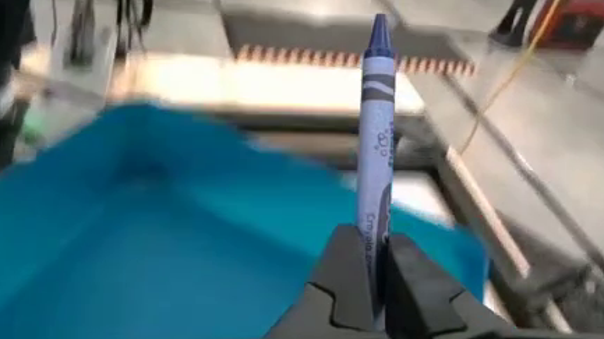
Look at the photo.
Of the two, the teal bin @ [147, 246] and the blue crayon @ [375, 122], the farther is the teal bin.
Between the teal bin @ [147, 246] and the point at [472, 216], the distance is 24.8cm.
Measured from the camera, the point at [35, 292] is 25.8cm away.
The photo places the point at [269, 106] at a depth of 42.4cm.
